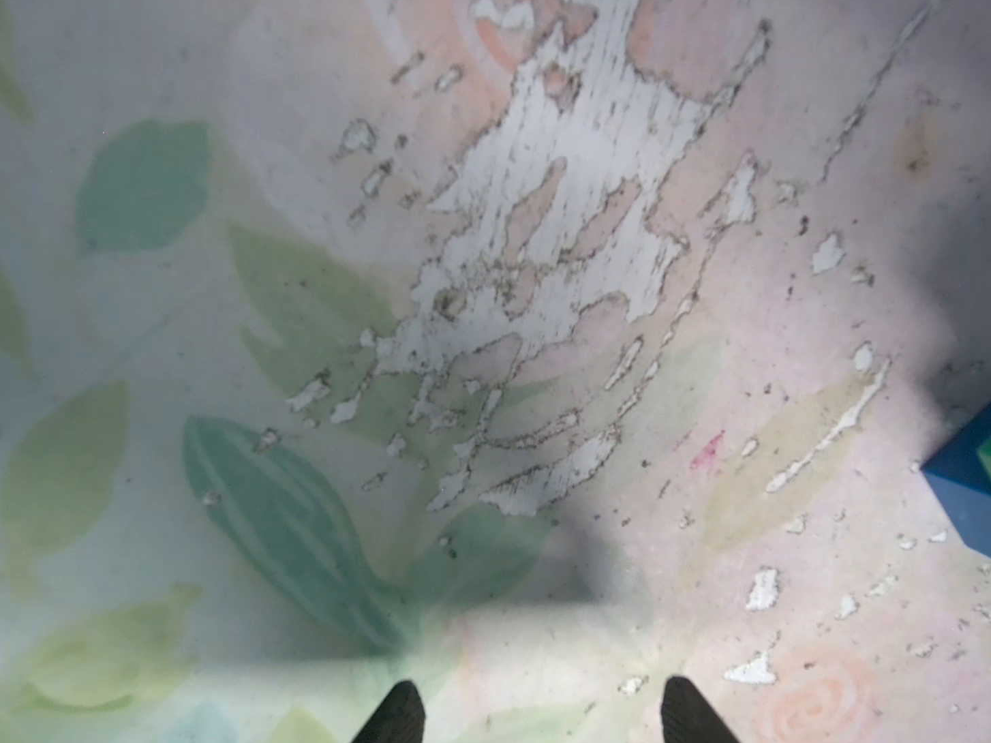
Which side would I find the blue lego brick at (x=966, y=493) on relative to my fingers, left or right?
right
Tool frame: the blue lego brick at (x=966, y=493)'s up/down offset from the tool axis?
2.4 cm up
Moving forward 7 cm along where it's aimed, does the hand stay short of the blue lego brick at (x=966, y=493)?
no
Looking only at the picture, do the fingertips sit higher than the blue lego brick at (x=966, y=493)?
no
